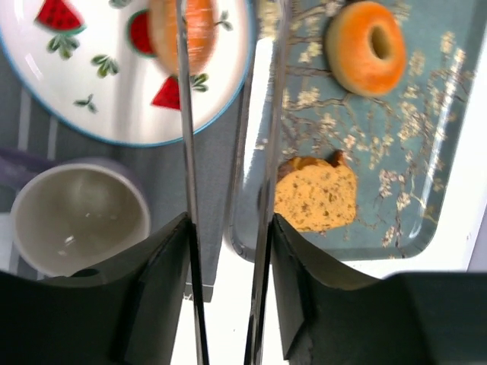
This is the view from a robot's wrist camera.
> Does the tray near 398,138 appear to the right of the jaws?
yes
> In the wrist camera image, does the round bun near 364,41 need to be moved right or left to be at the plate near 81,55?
left
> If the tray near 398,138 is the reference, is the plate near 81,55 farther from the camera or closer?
closer
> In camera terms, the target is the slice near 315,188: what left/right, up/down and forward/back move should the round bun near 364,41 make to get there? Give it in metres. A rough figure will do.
left: 0.04 m, down: 0.15 m and forward: 0.04 m
